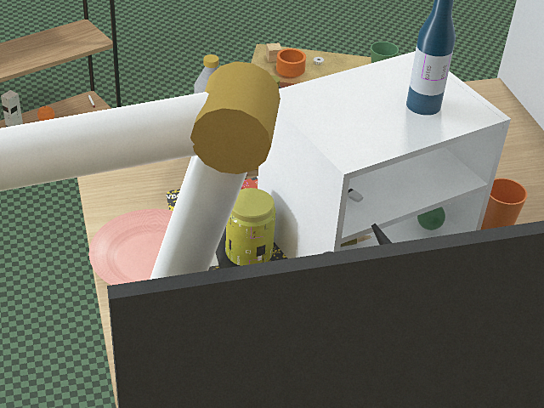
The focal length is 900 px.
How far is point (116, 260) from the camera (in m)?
1.629
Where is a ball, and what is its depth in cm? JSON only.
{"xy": [432, 218], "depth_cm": 169.0}
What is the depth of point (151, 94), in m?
3.521
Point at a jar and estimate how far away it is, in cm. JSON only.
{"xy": [251, 228], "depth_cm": 157.0}
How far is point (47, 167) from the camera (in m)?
1.033
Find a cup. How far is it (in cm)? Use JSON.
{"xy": [508, 206], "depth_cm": 164.7}
